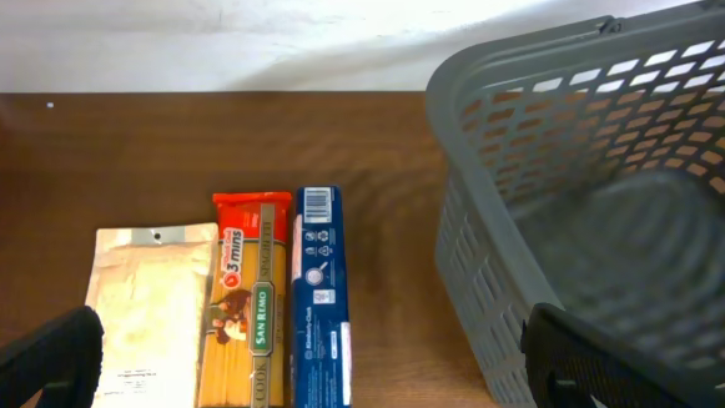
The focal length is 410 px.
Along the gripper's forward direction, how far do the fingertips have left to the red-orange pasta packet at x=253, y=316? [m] Approximately 0.267 m
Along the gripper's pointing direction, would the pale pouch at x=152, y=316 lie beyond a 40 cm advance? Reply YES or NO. NO
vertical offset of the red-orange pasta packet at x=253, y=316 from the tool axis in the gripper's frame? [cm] 25.4 cm down
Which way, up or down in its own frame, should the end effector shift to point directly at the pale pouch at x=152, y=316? Down
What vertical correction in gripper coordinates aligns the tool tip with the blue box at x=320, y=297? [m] 0.213 m down
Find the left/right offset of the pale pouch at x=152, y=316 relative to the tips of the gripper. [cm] 20.0 cm left
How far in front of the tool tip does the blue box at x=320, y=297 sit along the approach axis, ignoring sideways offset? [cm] Approximately 25.2 cm
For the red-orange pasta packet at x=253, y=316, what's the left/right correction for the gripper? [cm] 8.2 cm left
